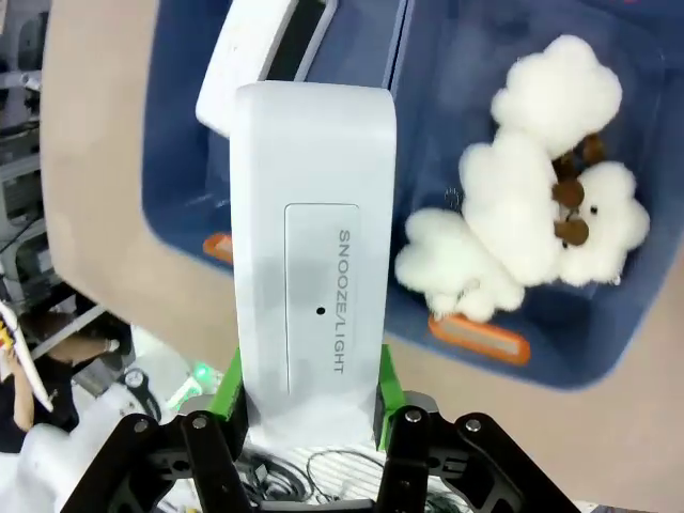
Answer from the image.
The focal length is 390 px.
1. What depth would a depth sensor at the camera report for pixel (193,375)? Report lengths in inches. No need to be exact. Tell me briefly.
It's roughly 30 inches from the lens.
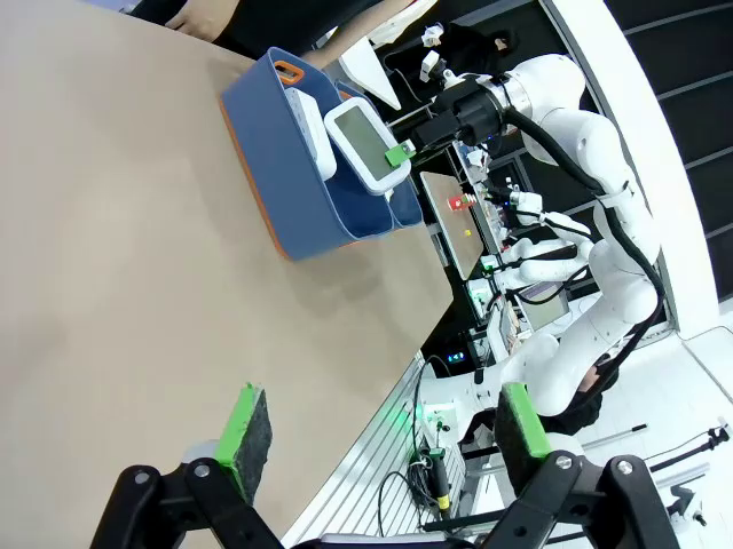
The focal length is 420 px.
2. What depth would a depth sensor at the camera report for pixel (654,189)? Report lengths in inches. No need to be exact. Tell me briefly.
It's roughly 122 inches from the lens.
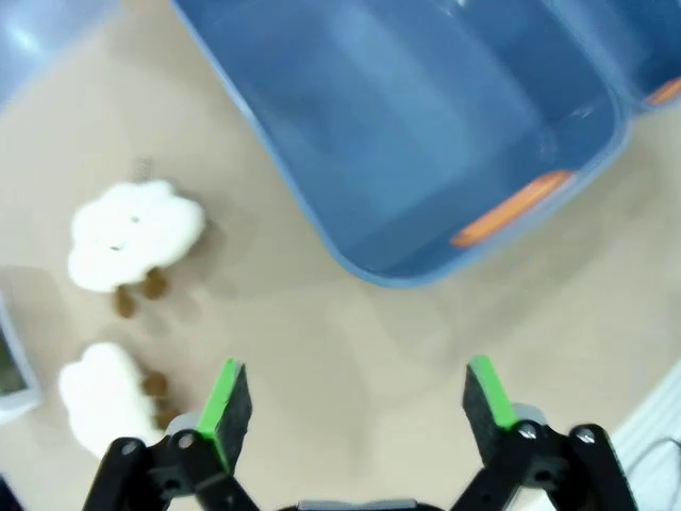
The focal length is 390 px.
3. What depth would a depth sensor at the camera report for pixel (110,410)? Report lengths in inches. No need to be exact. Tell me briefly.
It's roughly 8 inches from the lens.
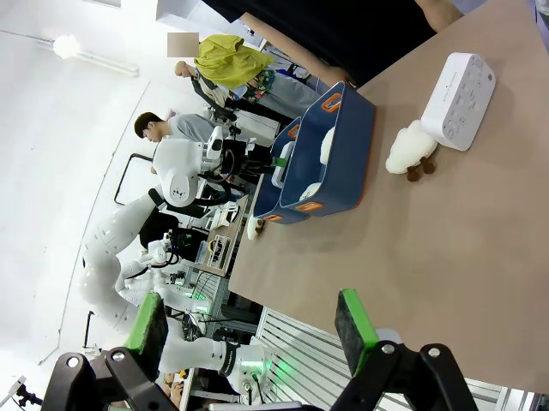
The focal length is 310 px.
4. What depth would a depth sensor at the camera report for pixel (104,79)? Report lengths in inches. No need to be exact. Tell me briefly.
It's roughly 176 inches from the lens.
